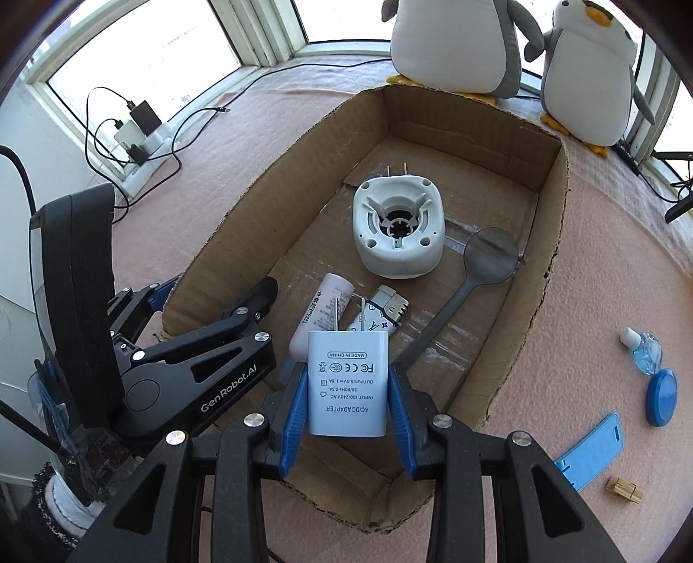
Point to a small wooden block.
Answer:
(624, 490)

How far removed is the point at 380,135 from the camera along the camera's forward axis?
217 millimetres

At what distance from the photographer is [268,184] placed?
15.9 centimetres

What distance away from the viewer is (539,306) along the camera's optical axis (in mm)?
90

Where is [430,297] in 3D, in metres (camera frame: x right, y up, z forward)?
(0.052, 0.002, 0.163)

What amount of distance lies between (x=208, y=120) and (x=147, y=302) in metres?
0.397

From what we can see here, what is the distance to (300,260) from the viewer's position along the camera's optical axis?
19.4 cm

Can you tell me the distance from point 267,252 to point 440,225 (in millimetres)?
120

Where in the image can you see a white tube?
(323, 314)

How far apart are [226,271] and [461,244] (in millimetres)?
160

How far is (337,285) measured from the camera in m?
0.154

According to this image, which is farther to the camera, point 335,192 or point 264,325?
point 335,192

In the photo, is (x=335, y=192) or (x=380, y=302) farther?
(x=335, y=192)

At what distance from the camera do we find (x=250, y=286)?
0.186m

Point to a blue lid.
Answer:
(662, 396)

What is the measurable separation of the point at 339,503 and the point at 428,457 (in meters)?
0.053

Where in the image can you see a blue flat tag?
(591,451)

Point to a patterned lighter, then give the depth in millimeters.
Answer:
(381,312), 152 millimeters

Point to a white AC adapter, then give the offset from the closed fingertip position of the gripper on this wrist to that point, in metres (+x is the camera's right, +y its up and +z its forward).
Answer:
(347, 383), offset (-0.001, 0.003, -0.026)

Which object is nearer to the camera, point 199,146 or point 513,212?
point 513,212

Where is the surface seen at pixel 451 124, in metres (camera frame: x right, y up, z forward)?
(0.087, 0.148, 0.176)

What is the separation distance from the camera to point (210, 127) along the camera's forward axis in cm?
33.7

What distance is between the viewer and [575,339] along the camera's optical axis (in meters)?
0.134
